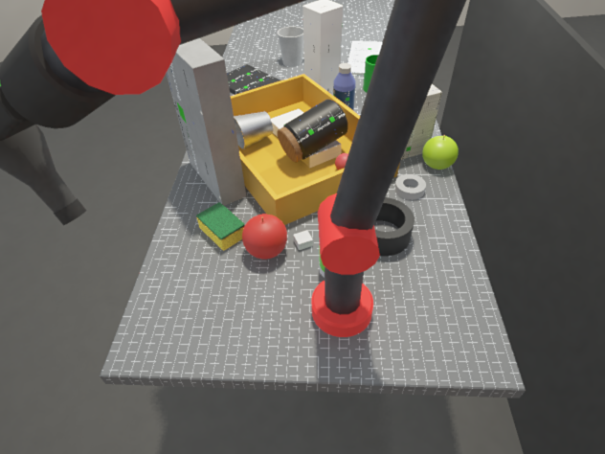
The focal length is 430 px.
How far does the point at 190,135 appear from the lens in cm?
88.8

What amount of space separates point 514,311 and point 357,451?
2.139 ft

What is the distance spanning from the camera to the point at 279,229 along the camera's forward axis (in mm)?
752

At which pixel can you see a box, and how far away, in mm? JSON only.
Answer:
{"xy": [323, 41], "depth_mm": 1099}

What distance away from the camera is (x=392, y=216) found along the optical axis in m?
0.833

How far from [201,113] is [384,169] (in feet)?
1.339

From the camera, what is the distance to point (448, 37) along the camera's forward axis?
37.2cm

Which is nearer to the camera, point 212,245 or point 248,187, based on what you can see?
point 212,245

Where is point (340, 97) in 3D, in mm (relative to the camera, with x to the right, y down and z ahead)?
(94, -323, 1070)

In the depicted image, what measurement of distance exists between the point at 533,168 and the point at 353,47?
0.666m

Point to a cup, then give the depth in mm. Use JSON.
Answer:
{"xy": [252, 128], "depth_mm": 984}

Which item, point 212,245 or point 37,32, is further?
point 212,245

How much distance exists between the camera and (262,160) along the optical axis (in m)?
0.997

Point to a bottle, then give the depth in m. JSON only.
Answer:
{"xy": [345, 85], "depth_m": 1.048}

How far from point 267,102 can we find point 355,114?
26.1 centimetres

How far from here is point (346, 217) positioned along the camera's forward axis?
1.704ft

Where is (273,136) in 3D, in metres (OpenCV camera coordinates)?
(-0.073, -0.225, 1.064)

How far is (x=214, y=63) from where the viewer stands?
0.695m

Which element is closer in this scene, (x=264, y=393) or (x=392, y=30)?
(x=392, y=30)

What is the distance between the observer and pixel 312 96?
3.692ft
